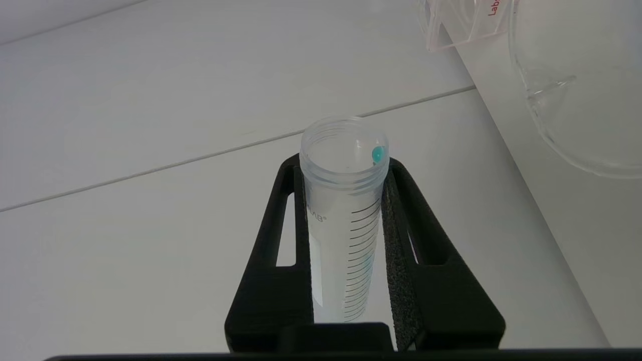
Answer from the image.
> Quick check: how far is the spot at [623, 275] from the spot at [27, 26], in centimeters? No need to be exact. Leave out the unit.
98
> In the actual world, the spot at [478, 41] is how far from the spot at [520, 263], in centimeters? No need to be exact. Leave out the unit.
25
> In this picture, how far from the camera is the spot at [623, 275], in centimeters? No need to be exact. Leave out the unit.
27
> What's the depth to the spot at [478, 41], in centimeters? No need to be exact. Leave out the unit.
36
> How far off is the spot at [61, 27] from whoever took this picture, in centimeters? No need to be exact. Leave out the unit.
64
